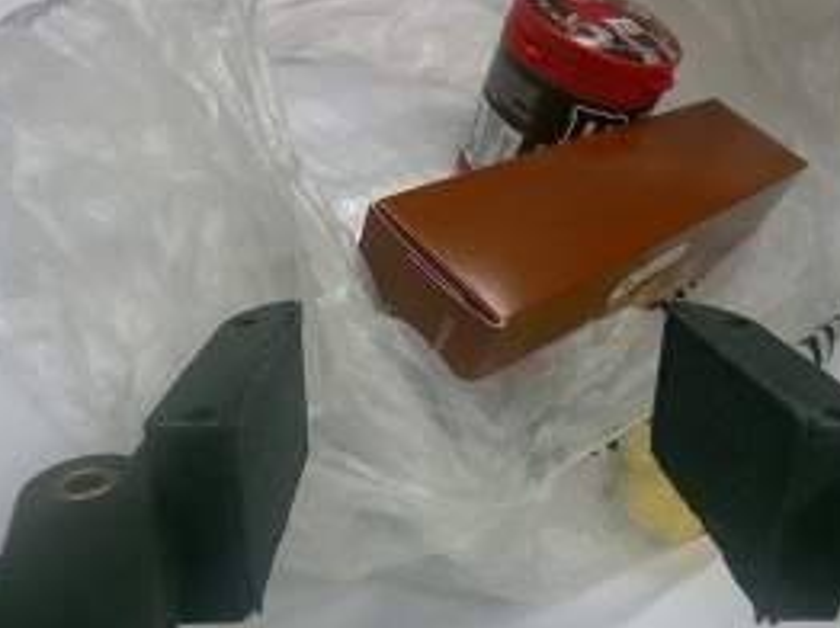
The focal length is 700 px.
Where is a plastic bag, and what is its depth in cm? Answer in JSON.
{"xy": [213, 116], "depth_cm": 12.3}
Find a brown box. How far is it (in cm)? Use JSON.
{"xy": [565, 235], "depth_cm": 19.0}
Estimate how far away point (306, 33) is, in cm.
34.1
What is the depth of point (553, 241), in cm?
18.7
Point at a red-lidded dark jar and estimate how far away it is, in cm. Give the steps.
Pixel: (588, 52)
Endpoints: (491, 64), (640, 114)
Size in the image = sqrt((640 - 491)^2 + (114 - 64)^2) = 157 px
Real size: about 5.7 cm
Distance = focal length * real size / size in the image = 700 * 5.7 / 157 = 25.4 cm
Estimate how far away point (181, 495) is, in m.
0.075
